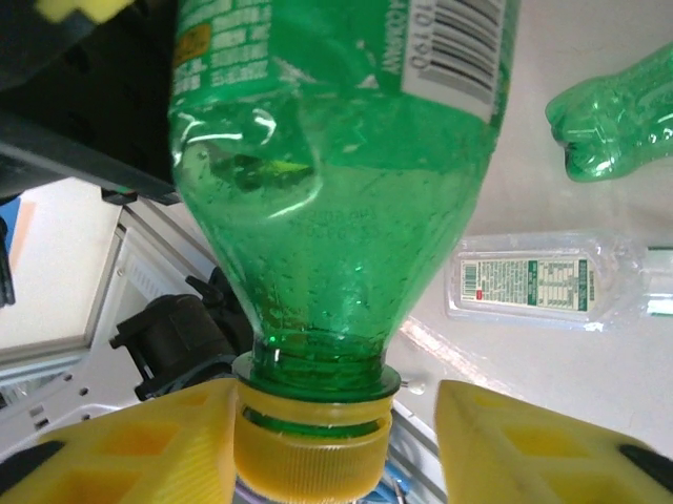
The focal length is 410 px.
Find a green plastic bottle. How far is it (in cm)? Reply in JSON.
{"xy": [611, 121], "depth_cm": 22.4}
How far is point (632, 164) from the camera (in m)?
0.232
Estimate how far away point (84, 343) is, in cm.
64.4
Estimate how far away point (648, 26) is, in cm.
25.7
